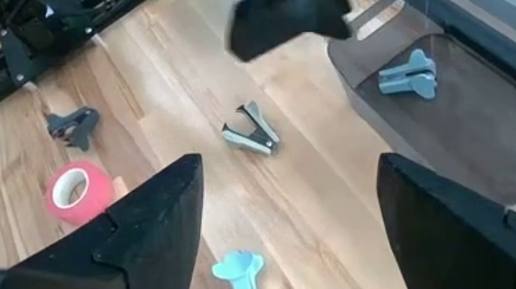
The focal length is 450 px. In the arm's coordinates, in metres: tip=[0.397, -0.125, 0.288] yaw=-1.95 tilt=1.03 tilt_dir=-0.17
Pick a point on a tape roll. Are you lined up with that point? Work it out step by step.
Tape roll: pixel (81, 175)
Where the gripper would land if lowered vertically: below the image
Offset right in the image ≈ -0.295 m
Offset up in the image ≈ 0.165 m
Image right, in the arm's axes = (cos(yaw), sin(yaw)) = (cos(-1.95), sin(-1.95)) = (-0.370, -0.929)
Image up, in the arm's axes = (-sin(yaw), cos(yaw)) = (0.929, -0.370)
Move = offset right * image right + offset up * image up = -0.295 * (-0.370, -0.929) + 0.165 * (0.929, -0.370) = (0.262, 0.213) m
Goal = tip + move = (0.397, -0.125) + (0.262, 0.213) = (0.659, 0.088) m
Length of the move = sqrt(0.262^2 + 0.213^2) = 0.338 m
Lined up (within 0.02 m)? 0.338 >= 0.02, so no
